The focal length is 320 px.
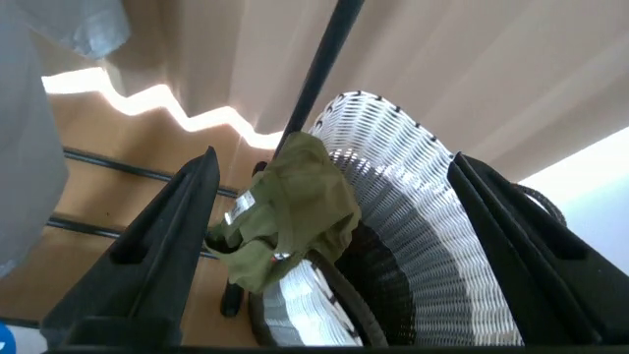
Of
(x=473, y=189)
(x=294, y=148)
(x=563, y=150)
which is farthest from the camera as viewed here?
(x=563, y=150)

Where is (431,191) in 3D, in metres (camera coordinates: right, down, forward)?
(0.203, 0.023, 0.550)

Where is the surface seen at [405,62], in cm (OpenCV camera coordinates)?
(19.0, -23.9, 66.1)

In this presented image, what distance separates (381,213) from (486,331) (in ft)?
0.90

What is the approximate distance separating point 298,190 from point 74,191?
61.0cm

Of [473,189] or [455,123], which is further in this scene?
[455,123]

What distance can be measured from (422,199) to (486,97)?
0.33 metres

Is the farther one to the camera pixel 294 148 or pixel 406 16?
pixel 406 16

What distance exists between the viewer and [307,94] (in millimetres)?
377

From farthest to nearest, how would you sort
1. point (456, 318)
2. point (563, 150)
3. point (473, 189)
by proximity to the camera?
point (563, 150), point (456, 318), point (473, 189)

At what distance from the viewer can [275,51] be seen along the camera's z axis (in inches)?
25.44

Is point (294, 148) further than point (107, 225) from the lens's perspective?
No

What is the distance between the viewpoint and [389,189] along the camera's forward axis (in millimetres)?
618

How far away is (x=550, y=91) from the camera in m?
0.68

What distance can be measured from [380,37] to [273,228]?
0.47 m

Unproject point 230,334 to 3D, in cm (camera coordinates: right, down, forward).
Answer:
(-17.6, 33.2, 67.1)

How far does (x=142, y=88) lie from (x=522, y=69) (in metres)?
0.89

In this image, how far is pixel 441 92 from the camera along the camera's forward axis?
28.65 inches

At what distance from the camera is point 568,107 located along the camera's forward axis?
69.9cm

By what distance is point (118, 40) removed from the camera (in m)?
0.59

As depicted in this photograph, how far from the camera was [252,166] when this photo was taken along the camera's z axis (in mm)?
864

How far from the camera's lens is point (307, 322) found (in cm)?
37.7

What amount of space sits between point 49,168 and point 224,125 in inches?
16.26
